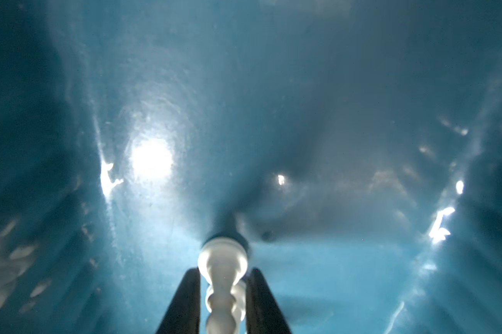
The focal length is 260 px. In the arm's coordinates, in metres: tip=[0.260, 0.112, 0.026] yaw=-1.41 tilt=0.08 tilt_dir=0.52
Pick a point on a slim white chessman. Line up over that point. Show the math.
Slim white chessman: pixel (222, 262)
Going straight down, the gripper lands at: (222, 284)
Offset right in the image ≈ 0.000 m
Offset up in the image ≈ 0.002 m
Image right, in the arm's axes = (cos(yaw), sin(yaw)) = (cos(-1.41), sin(-1.41)) = (0.160, -0.987)
Image up, in the arm's axes = (-sin(yaw), cos(yaw)) = (0.987, 0.160)
Move = offset right × image right + offset up × image up = 0.000 × (0.160, -0.987) + 0.002 × (0.987, 0.160) = (0.002, 0.000) m
Target = tip + move = (0.260, 0.112) + (0.002, 0.000) = (0.262, 0.112) m
Length of the move = √(0.002² + 0.000²) = 0.002 m
Lined up before moving (within 0.02 m)? 0.002 < 0.02, so yes
